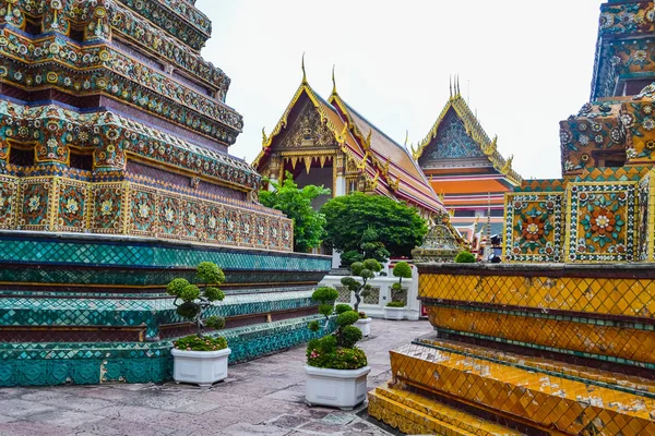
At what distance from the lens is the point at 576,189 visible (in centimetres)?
356

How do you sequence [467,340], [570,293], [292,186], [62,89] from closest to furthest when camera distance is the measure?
[570,293], [467,340], [62,89], [292,186]

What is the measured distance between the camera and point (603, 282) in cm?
302

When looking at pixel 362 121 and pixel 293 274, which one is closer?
pixel 293 274

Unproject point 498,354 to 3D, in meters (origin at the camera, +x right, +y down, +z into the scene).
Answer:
(1.02, 0.82, 3.61)

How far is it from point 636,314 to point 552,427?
0.66 meters

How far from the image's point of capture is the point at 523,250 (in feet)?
13.0

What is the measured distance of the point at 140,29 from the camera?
747cm

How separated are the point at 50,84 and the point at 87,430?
4138mm

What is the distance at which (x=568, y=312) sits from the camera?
3.19 metres

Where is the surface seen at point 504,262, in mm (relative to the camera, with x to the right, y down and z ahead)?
(1166, 291, 3971)

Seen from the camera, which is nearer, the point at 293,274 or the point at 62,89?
the point at 62,89

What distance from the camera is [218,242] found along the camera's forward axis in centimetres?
752

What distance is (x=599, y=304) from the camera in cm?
303

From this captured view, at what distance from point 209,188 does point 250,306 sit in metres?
1.96

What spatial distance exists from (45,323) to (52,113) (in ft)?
7.37

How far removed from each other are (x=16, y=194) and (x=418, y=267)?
4035mm

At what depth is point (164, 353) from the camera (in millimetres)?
5469

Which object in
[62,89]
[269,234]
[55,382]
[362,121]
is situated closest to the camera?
[55,382]

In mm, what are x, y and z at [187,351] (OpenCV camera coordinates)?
(-1249, 1191, 5379)

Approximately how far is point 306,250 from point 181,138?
6.96m

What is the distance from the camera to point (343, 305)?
5.77m

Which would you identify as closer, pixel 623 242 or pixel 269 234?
pixel 623 242
